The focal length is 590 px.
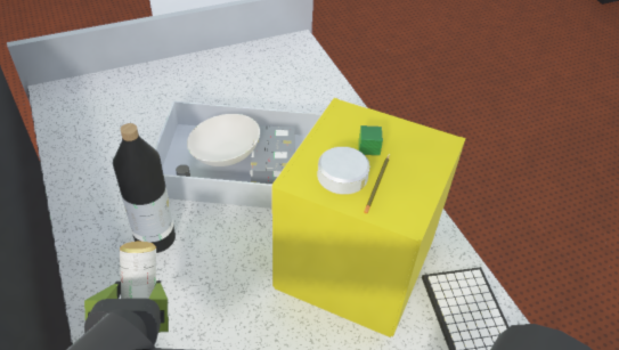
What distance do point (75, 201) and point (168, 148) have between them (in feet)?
0.83

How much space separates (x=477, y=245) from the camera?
2.20 meters

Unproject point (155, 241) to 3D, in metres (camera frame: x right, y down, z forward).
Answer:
(-0.320, 0.137, 1.217)

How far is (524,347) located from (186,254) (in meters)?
0.89

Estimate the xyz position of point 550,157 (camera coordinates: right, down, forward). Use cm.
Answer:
(102.7, -7.2, 255.8)

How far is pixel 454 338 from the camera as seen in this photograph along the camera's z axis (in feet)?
3.66

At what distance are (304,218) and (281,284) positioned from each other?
231 millimetres

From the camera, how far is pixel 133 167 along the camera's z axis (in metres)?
1.07

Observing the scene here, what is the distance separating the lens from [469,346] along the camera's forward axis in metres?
1.10

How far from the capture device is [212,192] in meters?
1.33

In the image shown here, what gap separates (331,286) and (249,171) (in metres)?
0.43

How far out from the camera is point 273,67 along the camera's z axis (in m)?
1.73

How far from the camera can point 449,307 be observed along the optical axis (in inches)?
45.95

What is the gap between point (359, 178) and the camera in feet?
3.15

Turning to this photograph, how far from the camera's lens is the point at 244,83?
167.1cm

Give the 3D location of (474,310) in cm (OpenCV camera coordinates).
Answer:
(32.5, 26.7, 116.1)
